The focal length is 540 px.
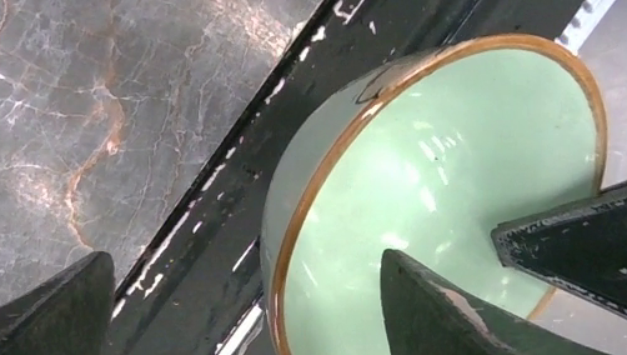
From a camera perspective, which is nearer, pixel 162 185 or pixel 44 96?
pixel 44 96

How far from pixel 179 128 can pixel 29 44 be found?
0.257 feet

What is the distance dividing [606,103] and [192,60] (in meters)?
0.241

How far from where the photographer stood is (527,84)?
16.0 centimetres

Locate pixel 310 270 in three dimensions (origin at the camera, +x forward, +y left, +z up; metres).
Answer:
(0.174, 0.001, -0.030)

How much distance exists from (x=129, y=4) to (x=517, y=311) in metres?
0.210

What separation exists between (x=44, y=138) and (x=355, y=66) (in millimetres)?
159

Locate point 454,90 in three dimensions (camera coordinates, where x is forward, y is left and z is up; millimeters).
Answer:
(164, -41, 25)

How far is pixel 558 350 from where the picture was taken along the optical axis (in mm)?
83

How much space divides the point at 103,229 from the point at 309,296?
13.7 cm

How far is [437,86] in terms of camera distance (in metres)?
0.163

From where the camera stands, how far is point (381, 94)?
12.8 cm

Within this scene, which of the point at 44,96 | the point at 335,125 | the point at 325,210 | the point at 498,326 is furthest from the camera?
the point at 44,96

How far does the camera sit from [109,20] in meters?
0.244

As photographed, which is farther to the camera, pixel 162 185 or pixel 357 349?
pixel 162 185

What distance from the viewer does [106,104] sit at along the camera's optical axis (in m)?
0.250

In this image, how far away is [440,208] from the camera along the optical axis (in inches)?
7.82

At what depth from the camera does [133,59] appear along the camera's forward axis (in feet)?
0.822

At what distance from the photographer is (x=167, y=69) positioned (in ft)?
0.841

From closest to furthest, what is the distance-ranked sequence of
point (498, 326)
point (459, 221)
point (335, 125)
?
point (498, 326)
point (335, 125)
point (459, 221)

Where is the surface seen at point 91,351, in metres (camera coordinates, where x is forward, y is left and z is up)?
(0.119, 0.052, -0.041)

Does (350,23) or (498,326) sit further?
(350,23)
